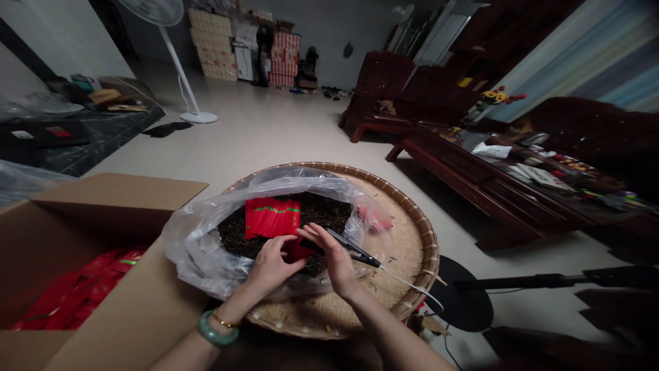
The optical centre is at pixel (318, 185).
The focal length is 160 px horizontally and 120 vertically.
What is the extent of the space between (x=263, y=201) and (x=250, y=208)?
0.039 meters

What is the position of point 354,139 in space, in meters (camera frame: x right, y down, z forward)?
(0.456, -0.757, 2.010)

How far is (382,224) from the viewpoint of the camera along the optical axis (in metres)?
0.461

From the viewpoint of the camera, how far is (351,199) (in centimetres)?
45.6

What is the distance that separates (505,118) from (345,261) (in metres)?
3.517

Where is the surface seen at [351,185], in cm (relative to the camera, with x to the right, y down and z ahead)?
(9.2, 0.1, 44.3)

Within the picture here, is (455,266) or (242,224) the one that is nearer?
(242,224)

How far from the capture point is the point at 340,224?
464 millimetres

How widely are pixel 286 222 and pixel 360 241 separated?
22.3cm

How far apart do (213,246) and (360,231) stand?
373mm

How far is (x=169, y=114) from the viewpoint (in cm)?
171.0

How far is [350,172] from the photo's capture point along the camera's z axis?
0.738m

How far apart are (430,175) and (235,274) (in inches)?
69.30

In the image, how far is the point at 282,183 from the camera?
0.394m

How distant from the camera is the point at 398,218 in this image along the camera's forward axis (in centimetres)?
59.7

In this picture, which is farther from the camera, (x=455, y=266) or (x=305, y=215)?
(x=455, y=266)

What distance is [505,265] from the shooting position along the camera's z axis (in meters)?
1.072

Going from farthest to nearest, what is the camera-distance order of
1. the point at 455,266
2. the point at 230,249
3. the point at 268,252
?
the point at 455,266 > the point at 230,249 > the point at 268,252

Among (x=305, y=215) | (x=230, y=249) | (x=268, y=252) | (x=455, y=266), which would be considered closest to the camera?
(x=268, y=252)

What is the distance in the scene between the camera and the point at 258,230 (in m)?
0.379

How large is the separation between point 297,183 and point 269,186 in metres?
0.068

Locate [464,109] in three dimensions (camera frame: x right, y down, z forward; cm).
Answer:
(232.3, -158.3, 254.7)
